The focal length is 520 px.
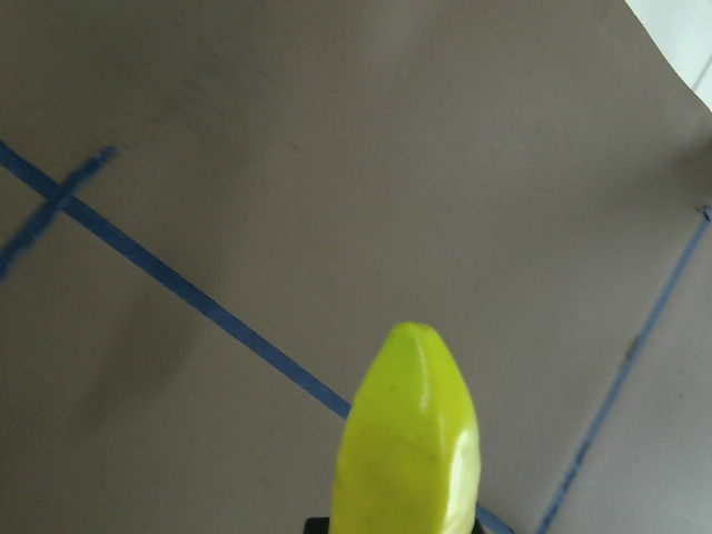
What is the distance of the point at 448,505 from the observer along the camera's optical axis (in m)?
0.134

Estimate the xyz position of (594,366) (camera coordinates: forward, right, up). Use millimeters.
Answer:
(424, 195, -79)

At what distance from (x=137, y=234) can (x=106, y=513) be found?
0.517 feet

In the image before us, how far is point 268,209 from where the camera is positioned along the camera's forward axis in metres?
0.320

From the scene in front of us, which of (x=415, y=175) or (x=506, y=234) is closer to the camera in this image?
(x=415, y=175)

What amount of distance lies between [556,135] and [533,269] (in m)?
0.107

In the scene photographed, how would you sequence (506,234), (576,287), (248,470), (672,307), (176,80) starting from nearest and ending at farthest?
(176,80)
(248,470)
(506,234)
(576,287)
(672,307)

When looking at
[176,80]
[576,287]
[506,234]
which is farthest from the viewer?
[576,287]

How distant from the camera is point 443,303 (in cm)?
36.8

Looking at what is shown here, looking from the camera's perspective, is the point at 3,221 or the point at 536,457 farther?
the point at 536,457

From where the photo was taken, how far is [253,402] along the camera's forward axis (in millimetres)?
319

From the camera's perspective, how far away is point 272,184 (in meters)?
0.320

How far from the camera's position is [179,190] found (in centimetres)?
29.9

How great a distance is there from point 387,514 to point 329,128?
0.254m

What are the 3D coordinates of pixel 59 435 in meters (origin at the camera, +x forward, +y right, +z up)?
(0.279, -0.161, -0.090)

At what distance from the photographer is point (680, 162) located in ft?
1.500

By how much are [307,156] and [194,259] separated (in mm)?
95

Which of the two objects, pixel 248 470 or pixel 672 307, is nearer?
pixel 248 470

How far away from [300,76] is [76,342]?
0.204 m

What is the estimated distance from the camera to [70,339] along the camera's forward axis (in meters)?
0.280

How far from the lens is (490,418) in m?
0.386

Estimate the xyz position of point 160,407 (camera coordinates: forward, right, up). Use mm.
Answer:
(299, -113, -79)

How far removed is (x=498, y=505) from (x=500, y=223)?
0.699 ft
